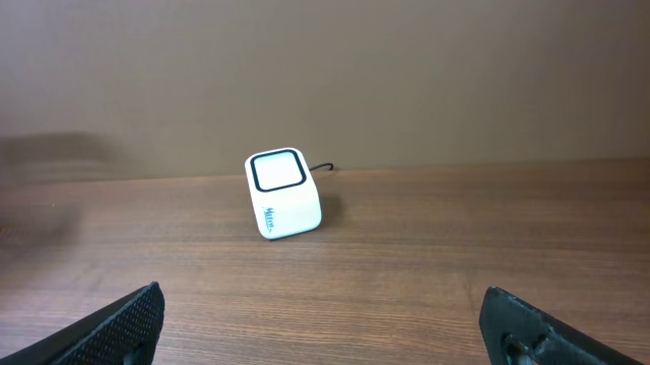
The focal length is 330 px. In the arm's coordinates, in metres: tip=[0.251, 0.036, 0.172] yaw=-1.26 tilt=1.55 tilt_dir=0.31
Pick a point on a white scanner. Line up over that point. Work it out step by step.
White scanner: pixel (282, 196)
Going straight down, the gripper lands: below the image
Offset right in the image ≈ -0.068 m
Offset up in the image ≈ 0.320 m
Image right, in the arm's axes = (cos(yaw), sin(yaw)) = (cos(-1.26), sin(-1.26)) = (0.306, -0.952)
Image up, in the arm's axes = (-sin(yaw), cos(yaw)) = (0.952, 0.306)
Move = offset right × image right + offset up × image up = -0.068 × (0.306, -0.952) + 0.320 × (0.952, 0.306) = (0.284, 0.163) m
New position = tip + move = (0.251, 0.036) + (0.284, 0.163) = (0.535, 0.199) m
Length of the move = √(0.284² + 0.163²) = 0.327 m
Lined up before the move (within 0.02 m)? 0.327 ≥ 0.02, so no
